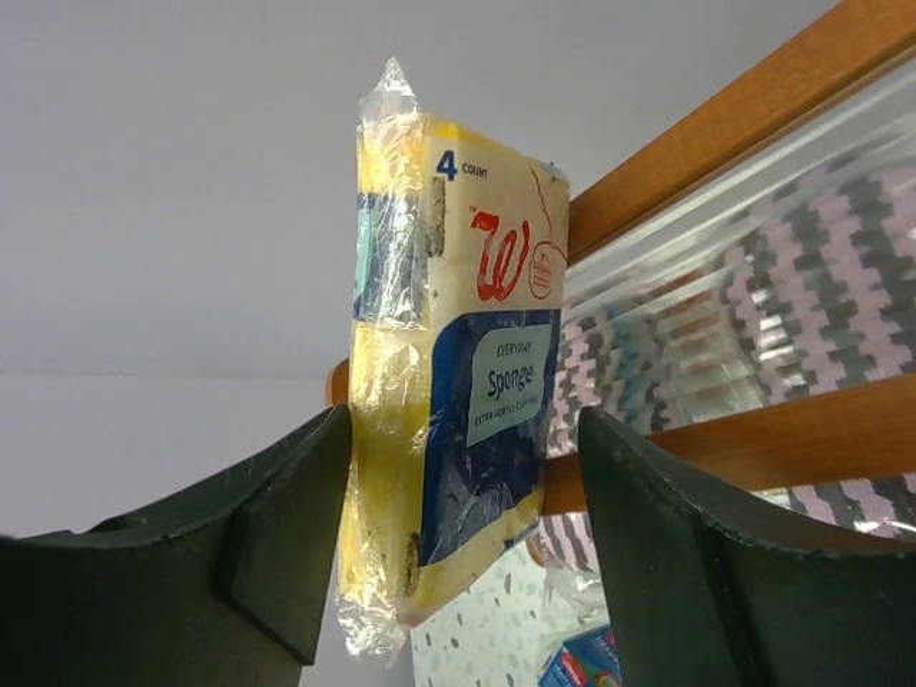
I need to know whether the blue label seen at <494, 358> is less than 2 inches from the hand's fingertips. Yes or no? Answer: Yes.
